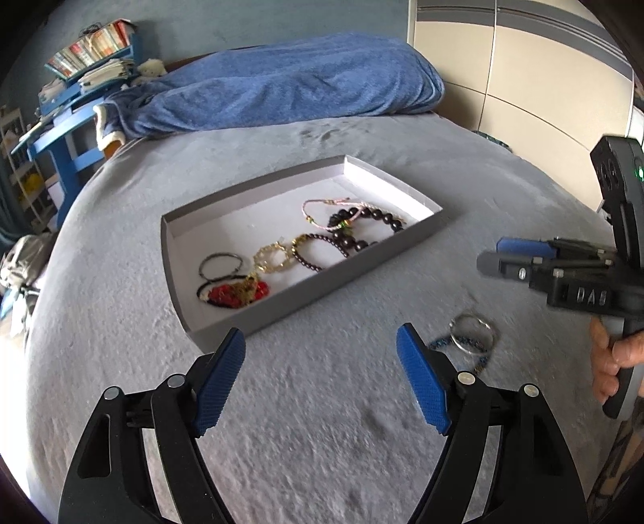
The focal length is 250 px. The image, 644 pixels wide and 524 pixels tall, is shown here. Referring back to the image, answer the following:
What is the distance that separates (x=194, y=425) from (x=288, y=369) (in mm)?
121

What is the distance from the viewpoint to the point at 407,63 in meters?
0.703

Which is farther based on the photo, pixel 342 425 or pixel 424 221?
pixel 424 221

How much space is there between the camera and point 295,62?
0.749 m

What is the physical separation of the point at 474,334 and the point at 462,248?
0.122 meters

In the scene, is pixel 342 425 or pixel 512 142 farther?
pixel 512 142

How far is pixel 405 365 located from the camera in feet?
0.334

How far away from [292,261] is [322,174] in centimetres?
18.2

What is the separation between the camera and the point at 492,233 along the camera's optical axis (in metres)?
0.293

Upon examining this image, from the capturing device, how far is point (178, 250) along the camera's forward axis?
26.2 cm

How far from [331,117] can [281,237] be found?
2.300ft

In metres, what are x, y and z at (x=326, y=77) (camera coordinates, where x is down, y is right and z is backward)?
(-0.720, 0.016, -0.749)

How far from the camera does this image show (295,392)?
0.161 metres

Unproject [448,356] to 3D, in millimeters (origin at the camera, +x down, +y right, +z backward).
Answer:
(74, 104, -176)

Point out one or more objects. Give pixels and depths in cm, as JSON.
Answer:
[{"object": "napped grey bedspread", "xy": [322, 403], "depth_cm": 15.6}]

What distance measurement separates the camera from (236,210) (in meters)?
0.316

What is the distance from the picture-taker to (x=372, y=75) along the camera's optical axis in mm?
725

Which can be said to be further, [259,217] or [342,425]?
[259,217]
